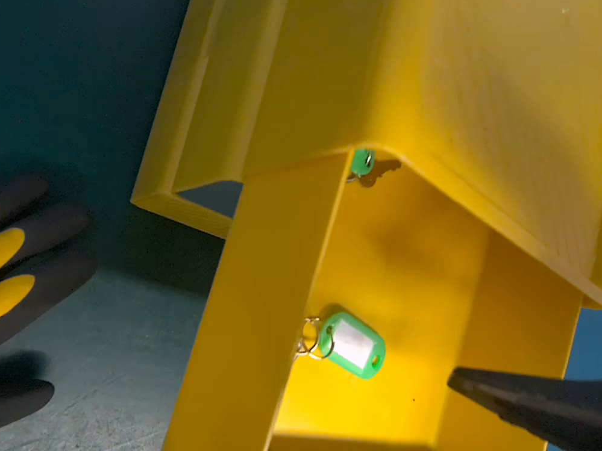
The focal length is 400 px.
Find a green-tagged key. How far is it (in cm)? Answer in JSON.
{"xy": [352, 344], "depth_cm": 19.4}
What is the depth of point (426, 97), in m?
0.110
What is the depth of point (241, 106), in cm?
16.1
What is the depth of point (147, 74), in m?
0.281
